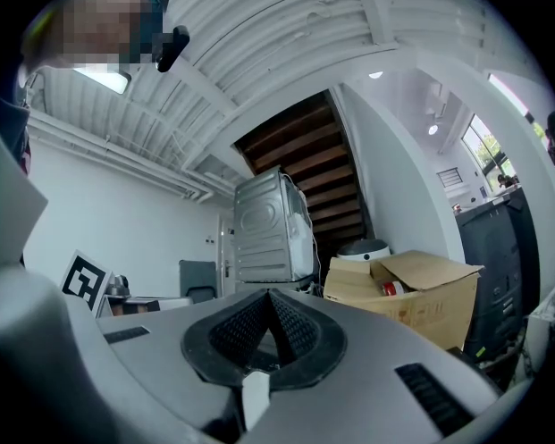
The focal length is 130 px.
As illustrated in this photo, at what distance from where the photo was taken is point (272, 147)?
62.39 inches

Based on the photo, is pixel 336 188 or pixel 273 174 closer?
pixel 273 174

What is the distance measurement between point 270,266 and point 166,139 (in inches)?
79.75

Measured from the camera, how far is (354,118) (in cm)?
108.8

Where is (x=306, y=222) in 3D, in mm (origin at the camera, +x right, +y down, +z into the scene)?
(227, 0, 1059)

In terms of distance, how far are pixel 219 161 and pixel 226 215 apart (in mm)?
1209

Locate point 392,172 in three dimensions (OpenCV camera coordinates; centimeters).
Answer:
(84.0, -35.4, 77.8)

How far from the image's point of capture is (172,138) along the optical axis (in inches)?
51.82

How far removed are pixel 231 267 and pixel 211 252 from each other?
49.8 cm

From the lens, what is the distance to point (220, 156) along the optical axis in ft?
5.071

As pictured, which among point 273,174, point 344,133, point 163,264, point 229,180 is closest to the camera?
point 273,174

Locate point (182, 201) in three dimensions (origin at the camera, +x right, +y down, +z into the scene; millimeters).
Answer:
(-1613, -348, 2002)

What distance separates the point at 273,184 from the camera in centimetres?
97.1

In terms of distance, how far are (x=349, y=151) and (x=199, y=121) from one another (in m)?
1.801

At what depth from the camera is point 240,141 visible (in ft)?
5.187

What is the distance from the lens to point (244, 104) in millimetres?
998

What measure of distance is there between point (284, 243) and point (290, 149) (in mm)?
1210

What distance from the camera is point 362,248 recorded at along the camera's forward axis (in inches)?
43.44

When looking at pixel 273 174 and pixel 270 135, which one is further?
pixel 270 135

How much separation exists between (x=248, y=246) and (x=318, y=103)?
1.628 m

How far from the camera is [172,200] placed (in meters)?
1.841

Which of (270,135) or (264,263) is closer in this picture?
(264,263)

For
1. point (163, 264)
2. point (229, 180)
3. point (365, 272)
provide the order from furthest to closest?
point (229, 180), point (163, 264), point (365, 272)
